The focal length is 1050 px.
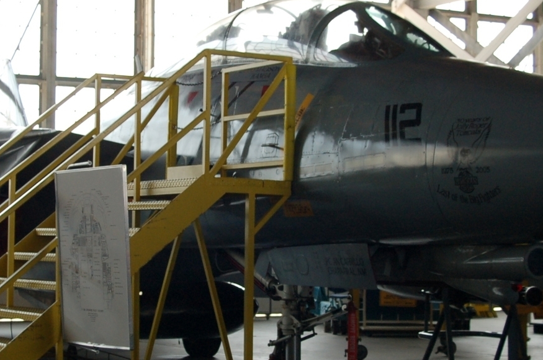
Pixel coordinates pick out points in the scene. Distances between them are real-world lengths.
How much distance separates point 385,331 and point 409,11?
24.9ft

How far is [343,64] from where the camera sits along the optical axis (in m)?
6.93

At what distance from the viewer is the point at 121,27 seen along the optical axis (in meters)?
21.2

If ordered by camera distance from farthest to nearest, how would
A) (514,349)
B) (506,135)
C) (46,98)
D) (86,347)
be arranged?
(46,98)
(86,347)
(514,349)
(506,135)

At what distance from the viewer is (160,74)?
8719 mm

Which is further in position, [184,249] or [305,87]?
[184,249]

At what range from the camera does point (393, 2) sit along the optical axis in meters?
22.4

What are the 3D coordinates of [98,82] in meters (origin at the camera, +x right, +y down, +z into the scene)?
(-1.31, -0.74, 7.92)

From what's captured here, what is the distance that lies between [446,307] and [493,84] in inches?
87.3

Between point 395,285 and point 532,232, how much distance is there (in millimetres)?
1603

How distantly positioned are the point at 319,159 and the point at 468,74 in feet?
3.49

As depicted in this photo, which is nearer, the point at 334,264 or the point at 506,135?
the point at 506,135

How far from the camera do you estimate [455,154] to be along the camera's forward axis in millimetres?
5817

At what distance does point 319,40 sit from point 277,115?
62 cm

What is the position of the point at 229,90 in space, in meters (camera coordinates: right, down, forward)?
(-0.29, -0.63, 7.39)

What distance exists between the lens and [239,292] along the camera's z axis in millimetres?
10433

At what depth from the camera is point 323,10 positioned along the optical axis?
7.30m

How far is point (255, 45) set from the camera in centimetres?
752

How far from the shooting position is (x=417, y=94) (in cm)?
618

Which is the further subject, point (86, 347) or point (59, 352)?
point (86, 347)

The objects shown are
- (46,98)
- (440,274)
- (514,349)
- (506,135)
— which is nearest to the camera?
(506,135)

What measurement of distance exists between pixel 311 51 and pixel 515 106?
1809 mm

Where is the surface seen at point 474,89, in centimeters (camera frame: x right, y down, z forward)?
(115, -51, 598)
